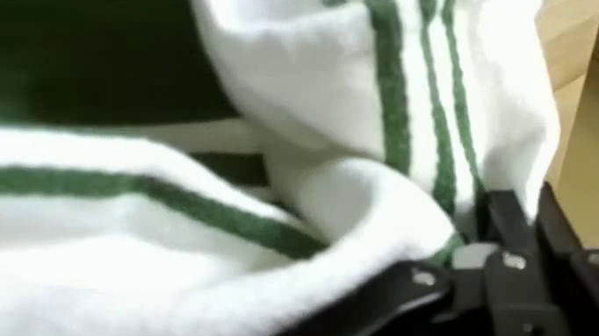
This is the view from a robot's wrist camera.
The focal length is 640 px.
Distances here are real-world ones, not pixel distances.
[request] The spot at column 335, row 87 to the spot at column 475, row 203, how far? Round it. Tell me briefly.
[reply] Estimated: 4 cm.
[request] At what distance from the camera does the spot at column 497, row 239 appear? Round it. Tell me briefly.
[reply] About 14 cm.
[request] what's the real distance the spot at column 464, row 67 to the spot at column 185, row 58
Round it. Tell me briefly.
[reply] Roughly 6 cm.
